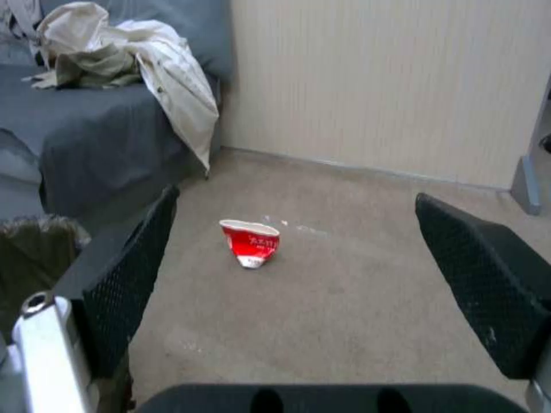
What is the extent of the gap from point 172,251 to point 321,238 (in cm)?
41.4

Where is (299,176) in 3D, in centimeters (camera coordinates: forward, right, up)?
(111.0, 9.4, 8.4)

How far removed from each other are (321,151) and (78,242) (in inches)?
37.90

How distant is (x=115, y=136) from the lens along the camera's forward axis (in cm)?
75.1

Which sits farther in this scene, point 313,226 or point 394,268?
point 313,226

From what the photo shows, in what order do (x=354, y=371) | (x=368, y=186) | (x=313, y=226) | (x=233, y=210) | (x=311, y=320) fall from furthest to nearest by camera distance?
(x=368, y=186) → (x=233, y=210) → (x=313, y=226) → (x=311, y=320) → (x=354, y=371)

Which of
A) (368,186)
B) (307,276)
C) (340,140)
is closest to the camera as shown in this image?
(307,276)

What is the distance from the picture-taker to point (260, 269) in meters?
0.70

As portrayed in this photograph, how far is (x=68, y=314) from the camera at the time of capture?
7.3cm

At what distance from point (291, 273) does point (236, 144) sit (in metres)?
0.76

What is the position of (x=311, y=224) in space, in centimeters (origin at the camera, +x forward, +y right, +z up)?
(85.2, 10.9, -4.3)

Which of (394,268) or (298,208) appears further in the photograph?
(298,208)

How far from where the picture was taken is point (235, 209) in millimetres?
928

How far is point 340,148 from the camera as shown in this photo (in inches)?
45.67

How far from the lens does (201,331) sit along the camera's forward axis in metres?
0.56

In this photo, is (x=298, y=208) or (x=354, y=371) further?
(x=298, y=208)

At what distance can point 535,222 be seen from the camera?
0.84 metres

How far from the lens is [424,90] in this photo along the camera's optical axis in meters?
0.99

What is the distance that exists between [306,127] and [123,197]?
0.72 metres

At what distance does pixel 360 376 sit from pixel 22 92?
1.09m

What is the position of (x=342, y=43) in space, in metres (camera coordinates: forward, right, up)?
(1.036, 0.250, 0.447)

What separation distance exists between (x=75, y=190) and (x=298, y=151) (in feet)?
2.69

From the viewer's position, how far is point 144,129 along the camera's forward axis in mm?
835
